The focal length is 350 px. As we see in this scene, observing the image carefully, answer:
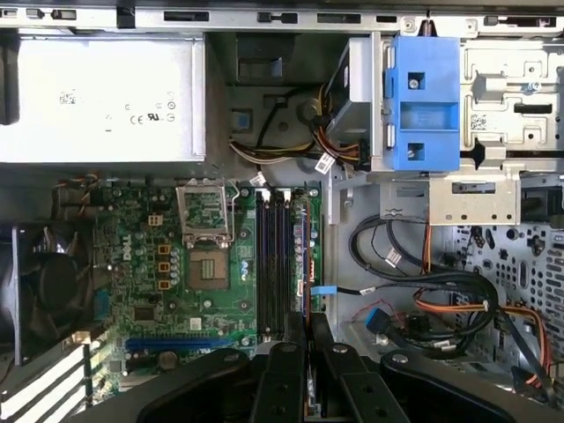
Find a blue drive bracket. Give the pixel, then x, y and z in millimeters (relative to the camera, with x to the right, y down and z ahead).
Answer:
(425, 102), at (87, -69, 211)

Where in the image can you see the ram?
[303, 256]

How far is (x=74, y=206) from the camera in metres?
0.311

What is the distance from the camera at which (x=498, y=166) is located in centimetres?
22.2

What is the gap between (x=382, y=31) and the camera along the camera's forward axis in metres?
0.212

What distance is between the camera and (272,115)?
36.9cm

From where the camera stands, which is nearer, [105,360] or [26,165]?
[26,165]

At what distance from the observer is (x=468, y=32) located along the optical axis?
0.214 m

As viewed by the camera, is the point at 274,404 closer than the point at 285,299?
Yes

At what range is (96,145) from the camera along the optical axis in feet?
0.712

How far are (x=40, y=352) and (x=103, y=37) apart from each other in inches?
8.44

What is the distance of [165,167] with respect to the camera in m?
0.262

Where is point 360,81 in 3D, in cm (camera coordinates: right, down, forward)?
(4.9, -8.5, 21.9)

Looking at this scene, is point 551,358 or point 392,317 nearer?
point 551,358

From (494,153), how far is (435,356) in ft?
0.568

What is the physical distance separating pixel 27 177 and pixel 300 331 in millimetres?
244

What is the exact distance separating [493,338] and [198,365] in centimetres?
31.0

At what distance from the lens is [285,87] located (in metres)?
0.369

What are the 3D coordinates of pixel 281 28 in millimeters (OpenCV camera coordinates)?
(-1, -113, 209)
